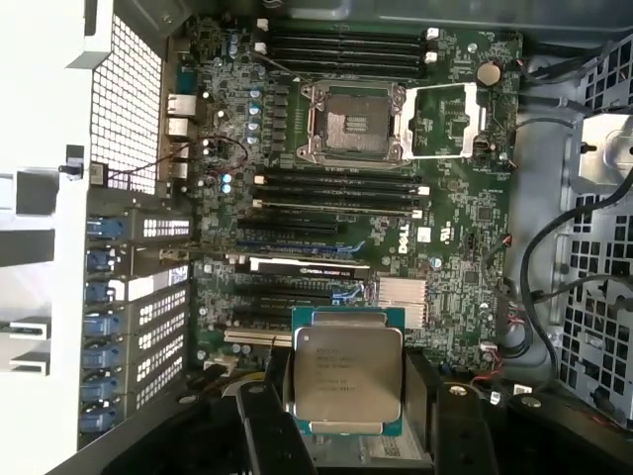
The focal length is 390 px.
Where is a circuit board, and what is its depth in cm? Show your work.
Position in the image: (379, 227)
Edges: (189, 192), (508, 199)
Size in pixels = sqrt((508 - 189)**2 + (199 - 192)**2) = 319 px
Actual size ~ 29.1 cm
Distance = focal length * actual size / size in pixels = 390 * 29.1 / 319 = 35.6 cm
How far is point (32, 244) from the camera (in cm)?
34.6
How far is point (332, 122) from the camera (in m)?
0.351
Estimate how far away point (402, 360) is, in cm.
15.8
